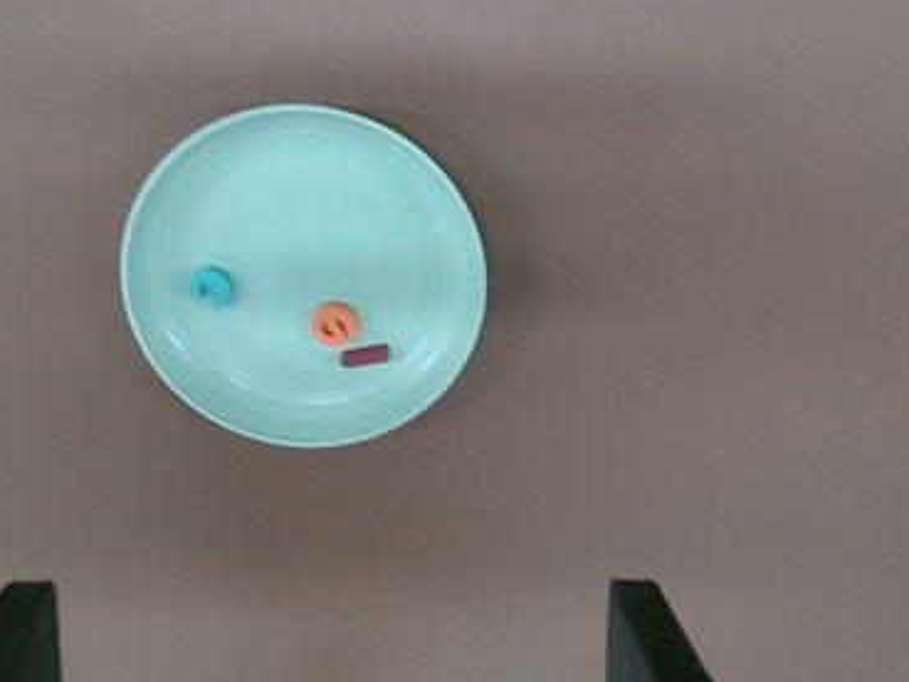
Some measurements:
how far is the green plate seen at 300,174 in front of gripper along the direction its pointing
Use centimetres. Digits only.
36.2
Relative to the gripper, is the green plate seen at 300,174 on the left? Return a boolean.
True
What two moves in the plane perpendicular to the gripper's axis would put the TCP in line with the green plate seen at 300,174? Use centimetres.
4.2 to the left / 6.8 up
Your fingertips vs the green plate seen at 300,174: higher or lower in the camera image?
Lower
